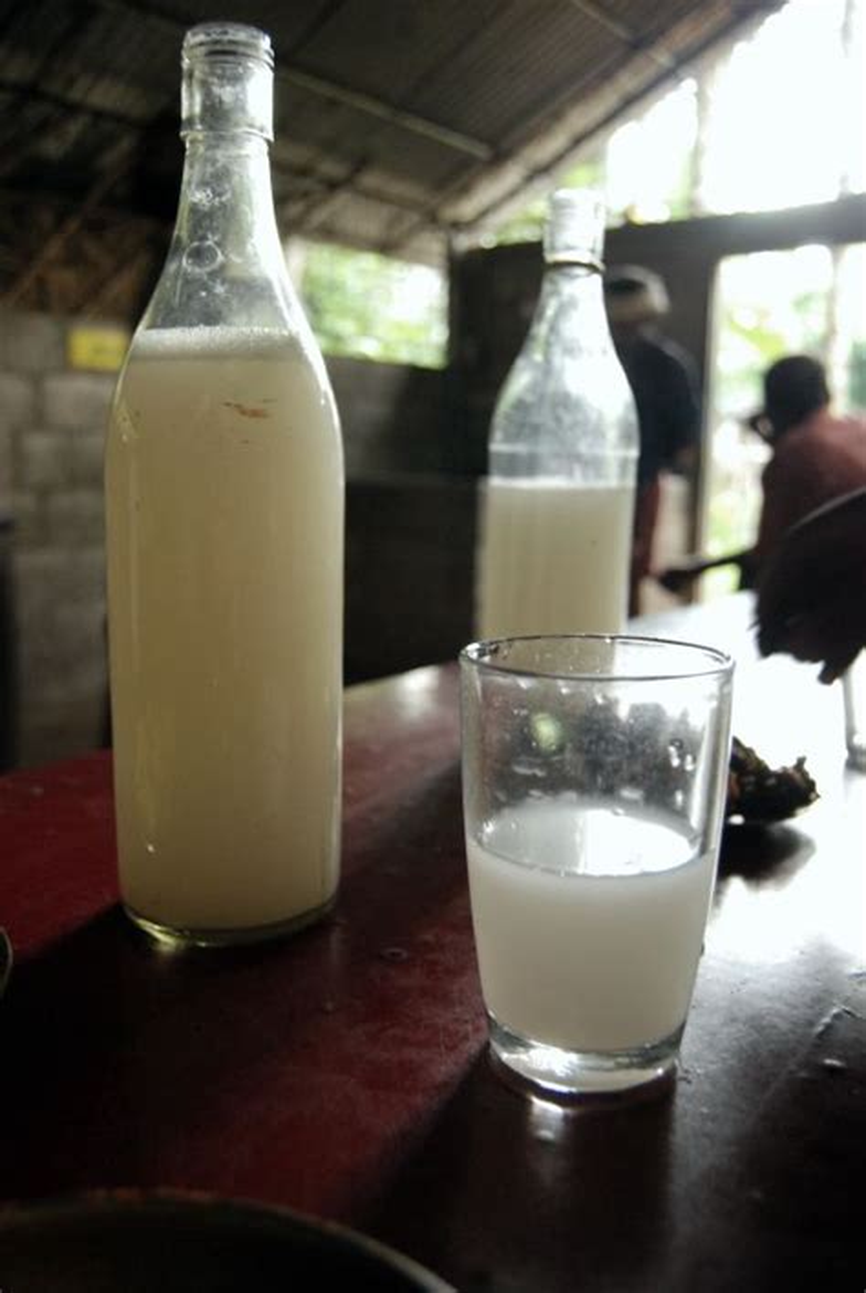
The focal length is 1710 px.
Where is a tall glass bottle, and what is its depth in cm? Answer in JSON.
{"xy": [223, 550], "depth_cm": 50.8}
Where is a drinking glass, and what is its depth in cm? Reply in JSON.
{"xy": [592, 848], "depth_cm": 48.3}
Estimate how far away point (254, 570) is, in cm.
50.9
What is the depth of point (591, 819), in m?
0.486
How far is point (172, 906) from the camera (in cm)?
51.4
